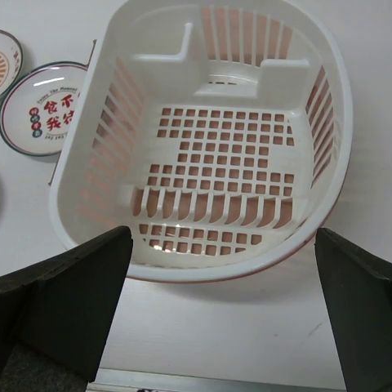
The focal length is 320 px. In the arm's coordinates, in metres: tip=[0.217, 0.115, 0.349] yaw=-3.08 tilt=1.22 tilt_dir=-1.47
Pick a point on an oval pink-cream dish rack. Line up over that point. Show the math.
Oval pink-cream dish rack: pixel (149, 29)
Going straight down, the gripper lands at: (246, 275)
Error right in the image ≈ -0.146 m
Error up in the image ≈ 0.367 m
Image right, in the arm's axes = (cos(yaw), sin(yaw)) = (cos(-3.08), sin(-3.08)) = (-0.998, -0.062)
Image up, in the arm's axes = (-sin(yaw), cos(yaw)) = (0.062, -0.998)
Move = error right * image right + error up * image up = -0.146 * (-0.998, -0.062) + 0.367 * (0.062, -0.998) = (0.168, -0.357) m
Goal = tip + move = (0.217, 0.115) + (0.168, -0.357) = (0.385, -0.242) m
Distance to move = sqrt(0.168^2 + (-0.357)^2) = 0.395 m
Lined up already (within 0.02 m)? 0.395 >= 0.02, so no
